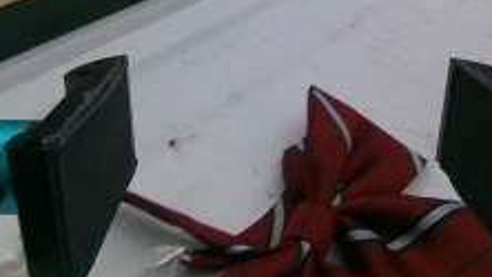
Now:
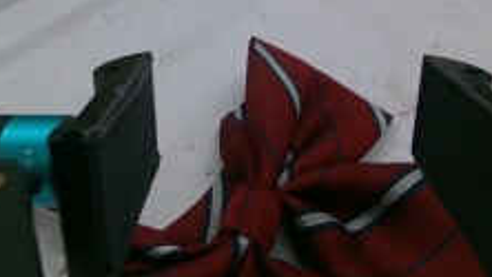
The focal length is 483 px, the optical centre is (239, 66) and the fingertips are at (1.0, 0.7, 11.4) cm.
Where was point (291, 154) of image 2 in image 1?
[342, 182]
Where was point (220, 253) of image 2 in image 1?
[286, 254]
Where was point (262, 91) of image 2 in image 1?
[320, 129]
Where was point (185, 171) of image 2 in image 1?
[251, 192]
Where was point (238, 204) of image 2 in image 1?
[300, 217]
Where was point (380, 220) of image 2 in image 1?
[416, 243]
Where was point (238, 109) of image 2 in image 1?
[300, 142]
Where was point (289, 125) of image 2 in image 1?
[342, 158]
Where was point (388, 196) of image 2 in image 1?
[423, 222]
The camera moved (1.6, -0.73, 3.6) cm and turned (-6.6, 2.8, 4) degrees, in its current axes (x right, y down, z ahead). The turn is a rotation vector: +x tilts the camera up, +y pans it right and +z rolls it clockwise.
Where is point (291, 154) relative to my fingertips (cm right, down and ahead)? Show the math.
Match in image 1: (342, 182)
Lens distortion: small
Without the rotation = (342, 182) rotated by (6.6, -2.8, -4) degrees = (321, 117)
Shift in y = 117 - 154 = -37 px
Pixels from centre = 117 - 66 = 51 px
Depth = (focal length × move down - pixels from centre × move ahead) / shift = (483 × (-0.73) - 51 × 3.6) / (-37) = (-352.59 - 183.6) / (-37) = -536.19 / (-37) = 14.5 cm
Right of the camera = (x - centre x) × depth / focal length = (291 - 239) × 14.5 / 483 = 1.6 cm
Down from the camera = (y - centre y) × depth / focal length = (154 - 66) × 14.5 / 483 = 2.6 cm
Offset = (right, down, depth) - fingertips = (1.6, 2.6, 14.5) - (1.0, 0.7, 11.4) = (0.6, 1.9, 3.1) cm
If I closed now, would that point be between the fingertips? no
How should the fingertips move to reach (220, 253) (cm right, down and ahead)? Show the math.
Match in image 1: (286, 254)
Lens distortion: small
Without the rotation = (286, 254) rotated by (6.6, -2.8, -4) degrees = (272, 189)
Shift in y = 189 - 253 = -64 px
Pixels from centre = 189 - 66 = 123 px
Depth = (focal length × move down - pixels from centre × move ahead) / shift = (483 × (-0.73) - 123 × 3.6) / (-64) = (-352.59 - 442.8) / (-64) = -795.39 / (-64) = 12.4 cm
Right of the camera = (x - centre x) × depth / focal length = (220 - 239) × 12.4 / 483 = -0.5 cm
Down from the camera = (y - centre y) × depth / focal length = (253 - 66) × 12.4 / 483 = 4.8 cm
Offset = (right, down, depth) - fingertips = (-0.5, 4.8, 12.4) - (1.0, 0.7, 11.4) = (-1.5, 4.1, 1.0) cm
If I closed now, would that point be between the fingertips? no
